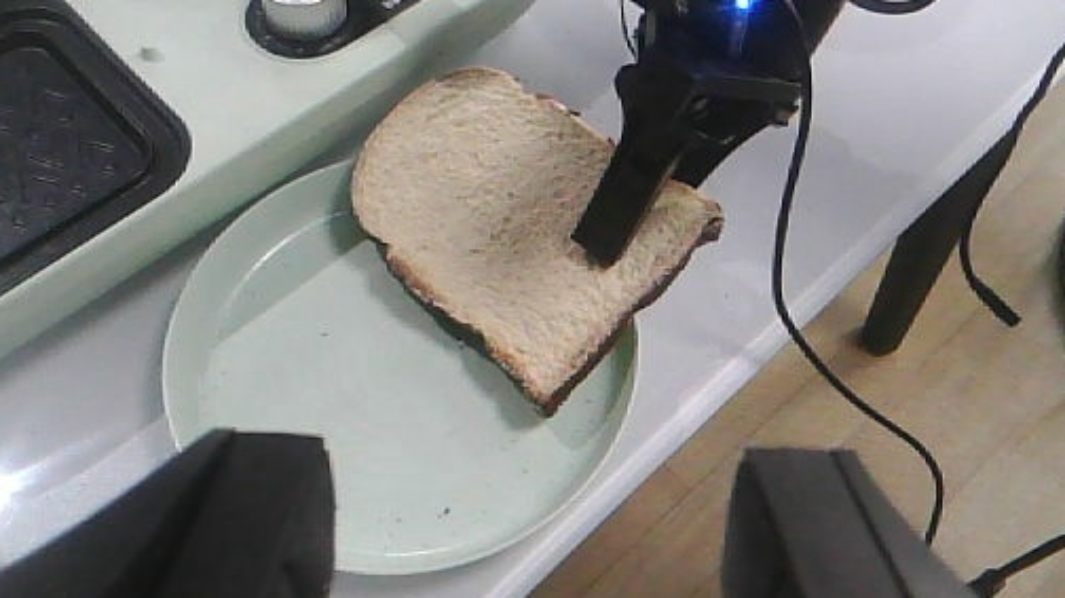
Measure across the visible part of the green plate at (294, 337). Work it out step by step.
Physical size ≈ 17.5 cm
Edge pixels: (190, 279), (572, 497)
Size in the image = √((572 - 190)² + (497 - 279)²) = 440 px
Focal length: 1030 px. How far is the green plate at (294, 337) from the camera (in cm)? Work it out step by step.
Depth = focal length · physical size / size in the image = 1030 · 17.5 / 440 = 41.0 cm
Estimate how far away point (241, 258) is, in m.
0.431
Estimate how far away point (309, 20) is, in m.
0.424
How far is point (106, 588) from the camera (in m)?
0.080
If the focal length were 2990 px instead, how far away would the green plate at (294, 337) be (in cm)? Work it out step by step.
Depth = focal length · physical size / size in the image = 2990 · 17.5 / 440 = 118.9 cm
